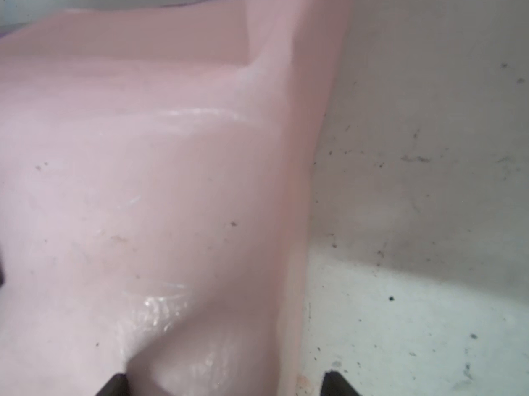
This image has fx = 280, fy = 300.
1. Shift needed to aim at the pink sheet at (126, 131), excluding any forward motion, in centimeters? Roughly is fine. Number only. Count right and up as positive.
-3, 8
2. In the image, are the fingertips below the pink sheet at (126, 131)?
yes
